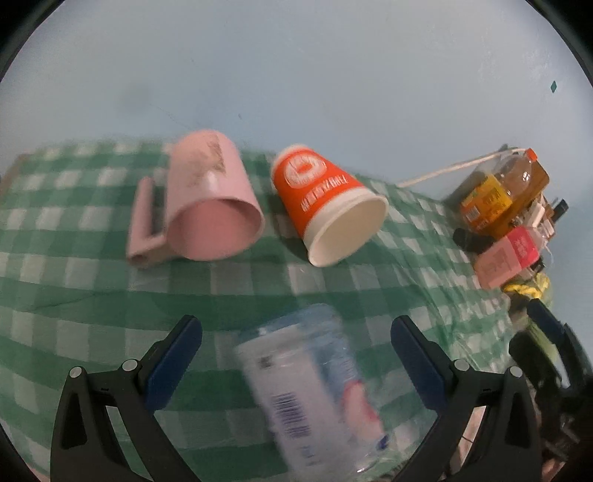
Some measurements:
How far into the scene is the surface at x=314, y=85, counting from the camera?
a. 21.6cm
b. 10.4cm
a
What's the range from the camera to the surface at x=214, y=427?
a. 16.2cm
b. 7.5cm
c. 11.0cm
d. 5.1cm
c
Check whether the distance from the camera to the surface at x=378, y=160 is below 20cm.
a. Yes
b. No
b
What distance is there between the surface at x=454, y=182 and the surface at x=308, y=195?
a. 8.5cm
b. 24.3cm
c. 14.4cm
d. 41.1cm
d
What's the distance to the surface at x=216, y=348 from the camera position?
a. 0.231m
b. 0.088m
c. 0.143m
c
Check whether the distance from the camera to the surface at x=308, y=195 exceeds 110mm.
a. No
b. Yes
b
